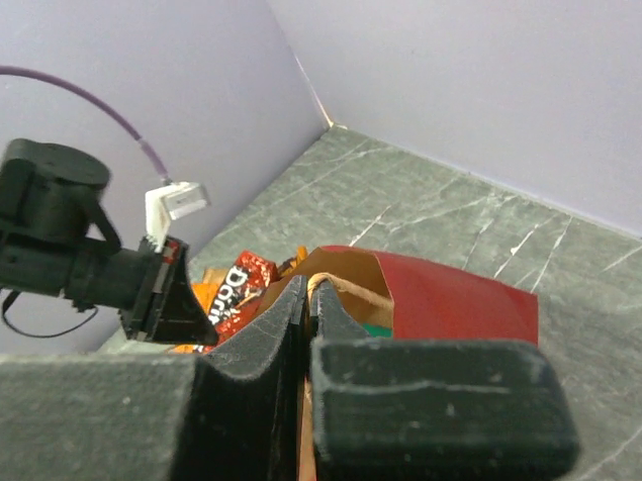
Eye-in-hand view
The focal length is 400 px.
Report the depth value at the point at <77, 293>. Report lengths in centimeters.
33.8 centimeters.
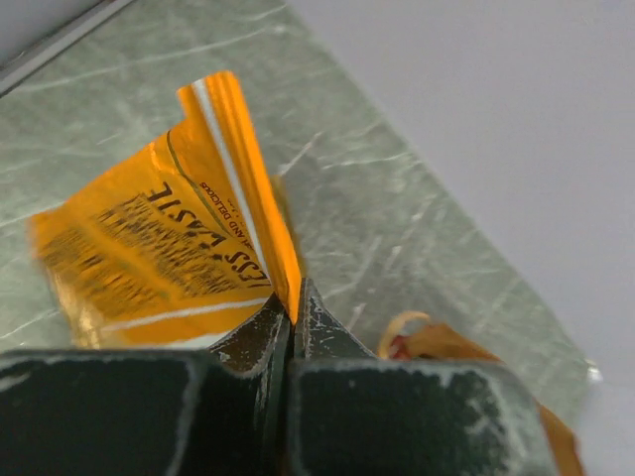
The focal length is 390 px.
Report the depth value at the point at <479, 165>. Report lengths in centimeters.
63.3 centimeters.
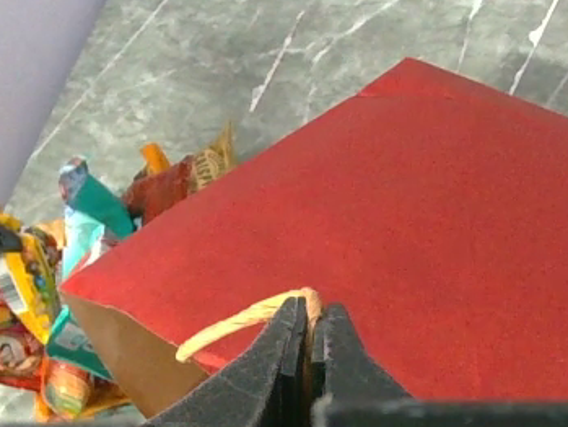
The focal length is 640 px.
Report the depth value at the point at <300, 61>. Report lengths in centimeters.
58.6 centimeters.
